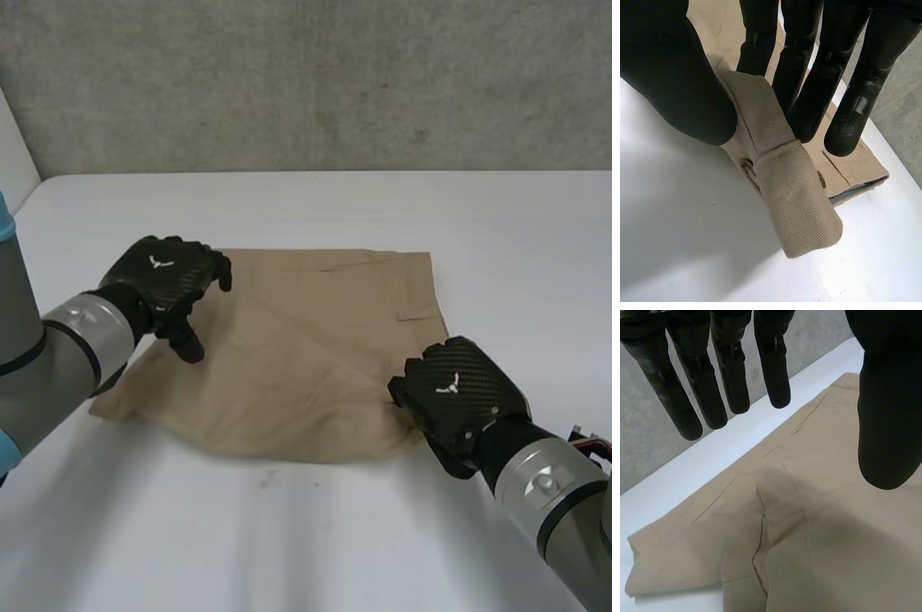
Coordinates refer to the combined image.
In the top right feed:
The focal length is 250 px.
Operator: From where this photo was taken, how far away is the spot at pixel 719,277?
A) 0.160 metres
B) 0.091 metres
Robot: A) 0.160 metres
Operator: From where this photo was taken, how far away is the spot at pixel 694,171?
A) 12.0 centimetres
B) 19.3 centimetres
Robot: B) 19.3 centimetres
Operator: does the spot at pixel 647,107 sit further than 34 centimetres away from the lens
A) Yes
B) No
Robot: B) No
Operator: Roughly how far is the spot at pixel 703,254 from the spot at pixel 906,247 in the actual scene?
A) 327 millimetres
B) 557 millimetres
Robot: A) 327 millimetres
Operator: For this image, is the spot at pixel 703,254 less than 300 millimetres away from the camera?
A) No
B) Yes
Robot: B) Yes
